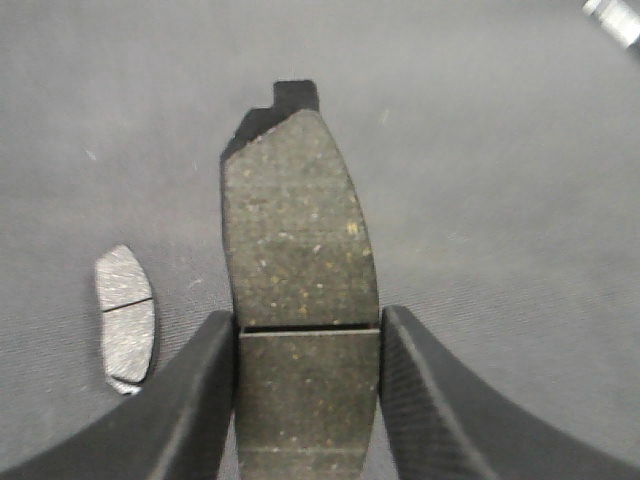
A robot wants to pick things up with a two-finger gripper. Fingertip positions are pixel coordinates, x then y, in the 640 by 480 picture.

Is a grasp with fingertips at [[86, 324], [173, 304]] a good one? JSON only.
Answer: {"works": true}

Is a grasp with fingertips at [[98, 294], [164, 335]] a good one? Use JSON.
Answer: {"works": false, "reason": "too_narrow"}

